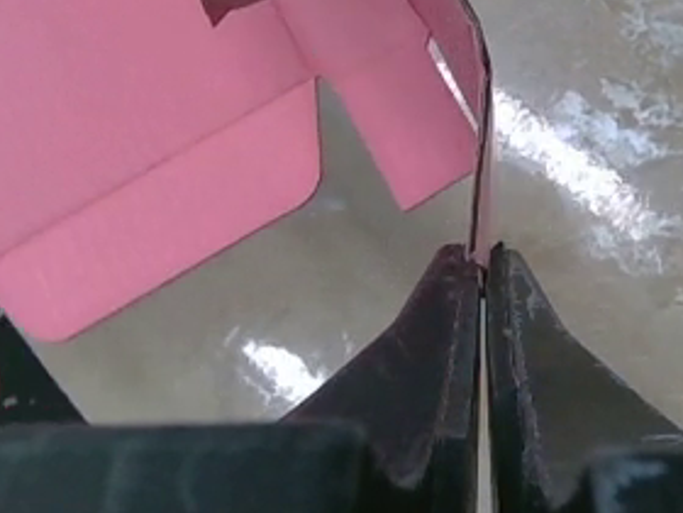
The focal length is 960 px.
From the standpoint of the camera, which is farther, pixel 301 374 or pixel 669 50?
pixel 301 374

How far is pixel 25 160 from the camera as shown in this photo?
196mm

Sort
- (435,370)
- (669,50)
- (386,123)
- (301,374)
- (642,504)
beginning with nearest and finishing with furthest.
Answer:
(642,504) → (435,370) → (386,123) → (669,50) → (301,374)

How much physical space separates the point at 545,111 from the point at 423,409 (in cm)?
27.2

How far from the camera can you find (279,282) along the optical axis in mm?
366

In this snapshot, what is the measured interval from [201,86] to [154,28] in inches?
0.61

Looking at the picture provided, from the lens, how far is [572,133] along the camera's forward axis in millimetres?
334

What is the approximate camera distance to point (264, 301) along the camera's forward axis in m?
0.366

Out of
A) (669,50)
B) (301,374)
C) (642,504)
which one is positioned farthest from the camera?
(301,374)

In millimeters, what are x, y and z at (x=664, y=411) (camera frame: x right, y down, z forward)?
(102, 49, 299)

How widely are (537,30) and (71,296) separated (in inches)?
8.65

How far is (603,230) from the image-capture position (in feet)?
1.053

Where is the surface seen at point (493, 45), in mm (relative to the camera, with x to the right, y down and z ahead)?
(58, -80, 355)

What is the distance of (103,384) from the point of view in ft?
1.263

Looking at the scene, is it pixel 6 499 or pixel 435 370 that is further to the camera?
pixel 435 370

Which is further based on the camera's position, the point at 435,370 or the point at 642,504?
the point at 435,370

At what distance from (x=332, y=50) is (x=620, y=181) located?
0.159 m

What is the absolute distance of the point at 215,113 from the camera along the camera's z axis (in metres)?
0.193

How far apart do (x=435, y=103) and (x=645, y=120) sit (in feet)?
0.514

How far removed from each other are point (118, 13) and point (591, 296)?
18.7cm

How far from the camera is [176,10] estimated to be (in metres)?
0.196

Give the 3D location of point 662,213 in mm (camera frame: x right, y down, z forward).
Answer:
(108, -14, 314)

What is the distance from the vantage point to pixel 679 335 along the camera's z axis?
11.91 inches
